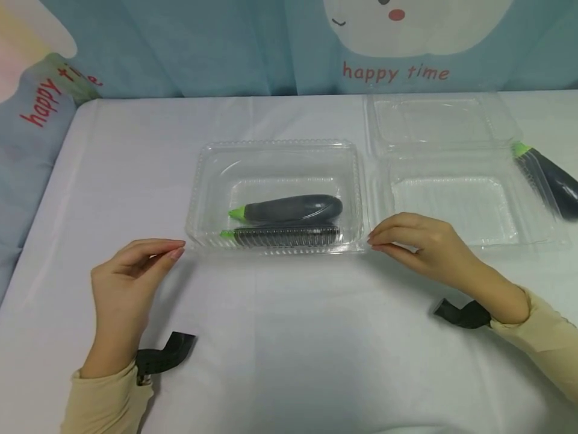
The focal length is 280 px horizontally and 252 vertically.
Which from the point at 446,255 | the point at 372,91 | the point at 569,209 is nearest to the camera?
the point at 446,255

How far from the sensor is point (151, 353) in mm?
333

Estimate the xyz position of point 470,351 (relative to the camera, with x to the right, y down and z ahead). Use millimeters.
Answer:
(227, 188, 321)

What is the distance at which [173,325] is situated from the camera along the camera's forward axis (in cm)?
38.5

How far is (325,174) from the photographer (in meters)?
0.442

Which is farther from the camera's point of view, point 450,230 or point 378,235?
point 378,235

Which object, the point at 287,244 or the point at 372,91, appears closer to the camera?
the point at 287,244

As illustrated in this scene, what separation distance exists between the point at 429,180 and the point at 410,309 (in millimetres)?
223

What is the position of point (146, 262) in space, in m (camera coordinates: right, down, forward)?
(-0.163, 0.059, 0.355)

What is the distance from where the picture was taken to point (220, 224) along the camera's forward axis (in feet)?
1.394

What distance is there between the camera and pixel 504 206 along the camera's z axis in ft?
1.265

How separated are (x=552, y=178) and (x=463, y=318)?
0.278m

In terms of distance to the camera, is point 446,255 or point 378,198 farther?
point 378,198

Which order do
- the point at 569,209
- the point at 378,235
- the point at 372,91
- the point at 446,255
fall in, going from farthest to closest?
the point at 372,91, the point at 569,209, the point at 378,235, the point at 446,255

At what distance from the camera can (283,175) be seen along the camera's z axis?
452 millimetres

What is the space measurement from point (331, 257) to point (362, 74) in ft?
1.138

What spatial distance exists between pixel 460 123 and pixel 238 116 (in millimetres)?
395

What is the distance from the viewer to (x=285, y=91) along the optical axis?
517 millimetres

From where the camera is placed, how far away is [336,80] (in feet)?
1.605

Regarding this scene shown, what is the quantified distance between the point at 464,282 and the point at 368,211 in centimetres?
18.6

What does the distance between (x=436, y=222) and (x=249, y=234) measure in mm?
258

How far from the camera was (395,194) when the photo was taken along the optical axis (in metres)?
0.419

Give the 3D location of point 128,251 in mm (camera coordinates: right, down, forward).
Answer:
(-161, 39, 313)
